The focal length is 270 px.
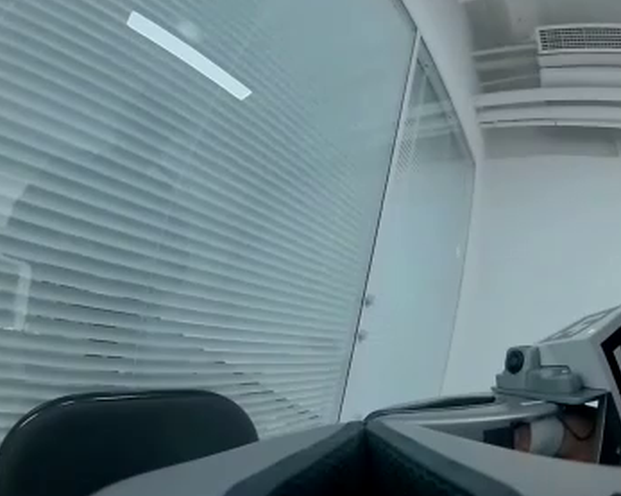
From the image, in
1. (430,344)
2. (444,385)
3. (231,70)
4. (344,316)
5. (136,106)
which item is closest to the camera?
(136,106)

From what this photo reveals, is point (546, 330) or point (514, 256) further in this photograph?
point (514, 256)

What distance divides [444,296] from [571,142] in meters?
1.781

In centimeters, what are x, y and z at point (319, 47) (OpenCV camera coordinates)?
(0.6, -51.5, 63.2)

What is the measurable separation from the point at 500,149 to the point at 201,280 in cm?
246.0

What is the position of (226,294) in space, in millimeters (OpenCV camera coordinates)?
(-156, 83, 494)

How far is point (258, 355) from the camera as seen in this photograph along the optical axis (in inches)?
21.15

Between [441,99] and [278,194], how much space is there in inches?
48.15

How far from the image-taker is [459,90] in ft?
4.780

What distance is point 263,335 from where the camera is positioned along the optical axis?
0.549 m

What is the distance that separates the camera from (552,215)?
58.05 inches

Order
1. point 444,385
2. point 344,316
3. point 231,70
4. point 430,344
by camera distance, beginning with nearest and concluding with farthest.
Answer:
point 231,70 → point 344,316 → point 430,344 → point 444,385

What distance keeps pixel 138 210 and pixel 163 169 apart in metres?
0.075

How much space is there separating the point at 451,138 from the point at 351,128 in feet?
3.257

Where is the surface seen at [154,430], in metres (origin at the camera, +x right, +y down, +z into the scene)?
(-0.262, 0.277, 0.353)

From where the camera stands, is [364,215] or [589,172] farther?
[589,172]

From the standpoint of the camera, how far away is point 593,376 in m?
0.086

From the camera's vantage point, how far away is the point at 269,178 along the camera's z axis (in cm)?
55.5

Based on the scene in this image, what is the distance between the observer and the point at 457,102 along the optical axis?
1.420 m

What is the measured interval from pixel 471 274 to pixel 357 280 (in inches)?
52.22

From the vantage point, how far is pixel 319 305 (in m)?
0.658

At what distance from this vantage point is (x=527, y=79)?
1.611 m

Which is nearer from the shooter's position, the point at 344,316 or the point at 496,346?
the point at 344,316
